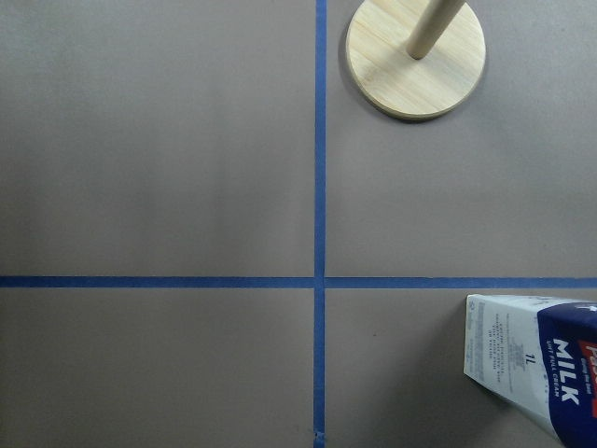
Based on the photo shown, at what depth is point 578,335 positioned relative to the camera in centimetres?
24.8

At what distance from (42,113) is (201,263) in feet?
0.645

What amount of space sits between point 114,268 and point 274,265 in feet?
0.466

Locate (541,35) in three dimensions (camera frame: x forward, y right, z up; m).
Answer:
(0.399, 0.225, 0.177)

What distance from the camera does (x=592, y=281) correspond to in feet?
1.285

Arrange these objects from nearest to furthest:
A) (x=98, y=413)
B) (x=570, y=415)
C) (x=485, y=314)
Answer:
(x=570, y=415) < (x=485, y=314) < (x=98, y=413)

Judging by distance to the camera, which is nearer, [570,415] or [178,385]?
[570,415]

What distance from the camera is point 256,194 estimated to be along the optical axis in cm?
38.9

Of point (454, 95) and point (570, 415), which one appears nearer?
point (570, 415)

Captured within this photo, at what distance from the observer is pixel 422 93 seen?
385 mm

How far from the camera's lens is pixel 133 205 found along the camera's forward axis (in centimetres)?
38.6

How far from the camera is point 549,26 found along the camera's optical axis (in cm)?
39.9

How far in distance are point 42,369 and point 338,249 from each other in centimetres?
28.1

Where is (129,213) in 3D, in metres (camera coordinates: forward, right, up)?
(0.386, -0.151, 0.011)

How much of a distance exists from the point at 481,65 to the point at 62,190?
15.39 inches

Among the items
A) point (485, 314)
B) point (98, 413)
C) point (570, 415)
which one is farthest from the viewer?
point (98, 413)

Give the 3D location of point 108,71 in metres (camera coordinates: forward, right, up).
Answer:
(0.390, -0.171, 0.139)

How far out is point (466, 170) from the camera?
1.291ft

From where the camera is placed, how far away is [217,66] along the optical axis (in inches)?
15.44

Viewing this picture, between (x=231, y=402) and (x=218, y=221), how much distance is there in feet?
0.525

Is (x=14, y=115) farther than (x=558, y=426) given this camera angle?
Yes

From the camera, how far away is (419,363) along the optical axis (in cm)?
38.6

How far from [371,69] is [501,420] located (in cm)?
33.3
